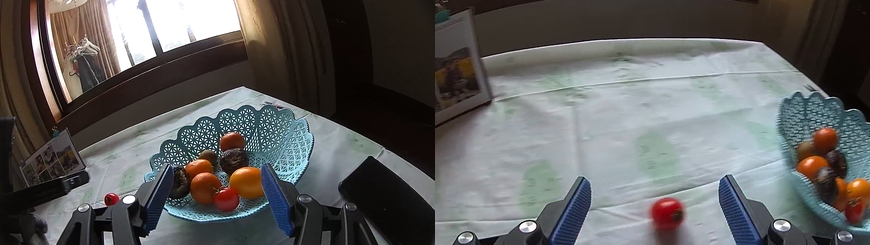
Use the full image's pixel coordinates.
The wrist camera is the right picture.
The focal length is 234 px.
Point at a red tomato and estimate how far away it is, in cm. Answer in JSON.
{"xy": [668, 213], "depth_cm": 16.9}
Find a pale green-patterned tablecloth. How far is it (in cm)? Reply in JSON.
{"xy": [619, 104], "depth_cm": 30.1}
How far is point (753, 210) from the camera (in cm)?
8.4
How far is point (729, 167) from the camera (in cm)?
23.8
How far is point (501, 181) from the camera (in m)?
0.194
